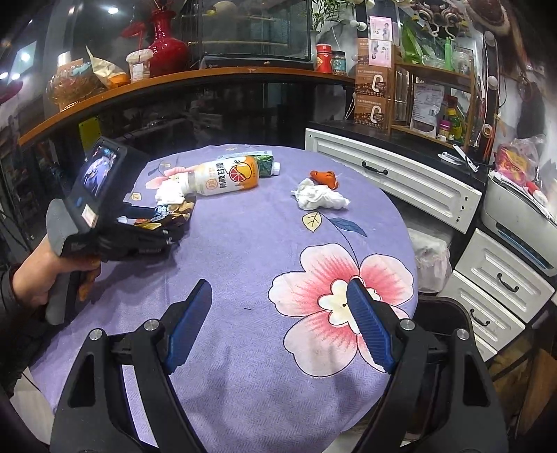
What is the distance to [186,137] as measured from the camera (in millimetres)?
1606

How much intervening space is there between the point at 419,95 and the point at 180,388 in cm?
105.7

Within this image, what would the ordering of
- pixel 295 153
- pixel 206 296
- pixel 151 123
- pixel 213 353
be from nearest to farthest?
1. pixel 206 296
2. pixel 213 353
3. pixel 295 153
4. pixel 151 123

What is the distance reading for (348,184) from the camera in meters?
0.406

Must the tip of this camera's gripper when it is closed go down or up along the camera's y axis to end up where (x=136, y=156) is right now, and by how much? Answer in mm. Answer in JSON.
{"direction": "up", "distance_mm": 97}

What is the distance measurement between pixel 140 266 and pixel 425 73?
103.7 centimetres

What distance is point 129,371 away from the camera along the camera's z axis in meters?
0.121

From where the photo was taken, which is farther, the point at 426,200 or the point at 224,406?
the point at 426,200

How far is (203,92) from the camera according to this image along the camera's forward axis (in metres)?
1.572

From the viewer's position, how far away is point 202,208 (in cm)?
33.9

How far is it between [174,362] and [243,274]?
16.5 cm

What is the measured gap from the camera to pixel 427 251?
1.958ft

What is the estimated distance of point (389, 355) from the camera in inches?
2.37

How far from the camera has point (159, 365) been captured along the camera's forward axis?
5.1 centimetres

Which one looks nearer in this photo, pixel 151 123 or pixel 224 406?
pixel 224 406

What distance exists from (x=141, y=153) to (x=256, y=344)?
0.194 meters

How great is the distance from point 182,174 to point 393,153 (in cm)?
65.2

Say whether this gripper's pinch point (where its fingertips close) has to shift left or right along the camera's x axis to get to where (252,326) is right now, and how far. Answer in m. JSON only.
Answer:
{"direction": "left", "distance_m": 0.024}

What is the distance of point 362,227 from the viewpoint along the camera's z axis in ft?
0.952

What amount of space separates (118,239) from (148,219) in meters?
0.134

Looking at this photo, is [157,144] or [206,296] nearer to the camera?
[206,296]

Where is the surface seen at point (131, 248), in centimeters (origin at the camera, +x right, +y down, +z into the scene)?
(-13.9, 2.2, 16.6)

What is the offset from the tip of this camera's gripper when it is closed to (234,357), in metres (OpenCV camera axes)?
(-0.037, 0.072, 0.020)

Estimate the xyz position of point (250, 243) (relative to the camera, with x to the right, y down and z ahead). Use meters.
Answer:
(-0.035, 0.023, 0.266)

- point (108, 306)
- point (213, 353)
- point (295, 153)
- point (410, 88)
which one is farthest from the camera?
point (410, 88)

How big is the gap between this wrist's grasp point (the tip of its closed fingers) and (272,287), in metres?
0.087

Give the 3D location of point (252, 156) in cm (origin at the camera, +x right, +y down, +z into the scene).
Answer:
(-5.3, -13.8, 41.2)
